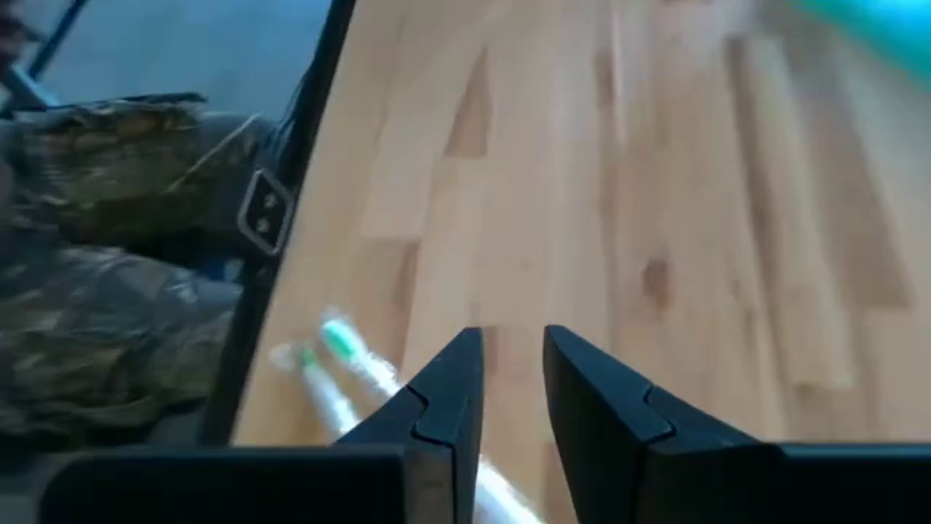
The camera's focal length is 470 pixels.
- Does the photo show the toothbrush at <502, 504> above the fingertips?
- No.
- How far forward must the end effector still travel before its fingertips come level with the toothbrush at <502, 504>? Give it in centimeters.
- Roughly 9.6 cm.
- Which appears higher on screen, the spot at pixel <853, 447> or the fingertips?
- The fingertips.
